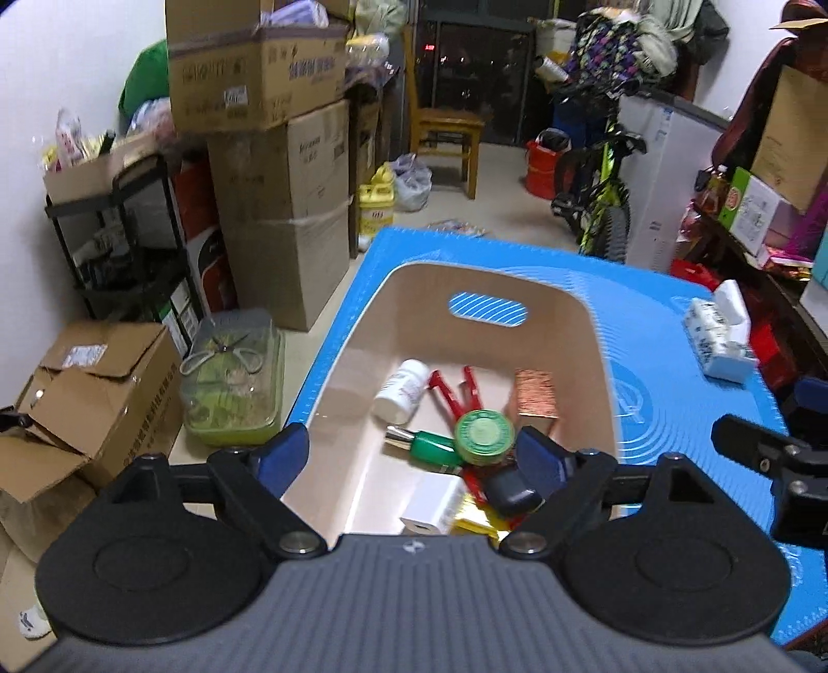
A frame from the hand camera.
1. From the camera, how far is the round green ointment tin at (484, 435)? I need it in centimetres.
Roughly 30.9 cm from the viewpoint.
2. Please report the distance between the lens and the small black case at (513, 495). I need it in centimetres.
Its depth is about 27.0 cm.
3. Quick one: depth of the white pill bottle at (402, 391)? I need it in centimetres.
That's 35.4 cm.
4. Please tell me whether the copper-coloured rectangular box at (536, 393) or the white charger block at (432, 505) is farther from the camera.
The copper-coloured rectangular box lies farther out.
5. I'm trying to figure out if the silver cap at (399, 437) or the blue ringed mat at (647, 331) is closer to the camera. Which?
The silver cap is nearer.
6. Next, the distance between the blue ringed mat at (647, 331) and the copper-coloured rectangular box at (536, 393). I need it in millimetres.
I get 299 mm.
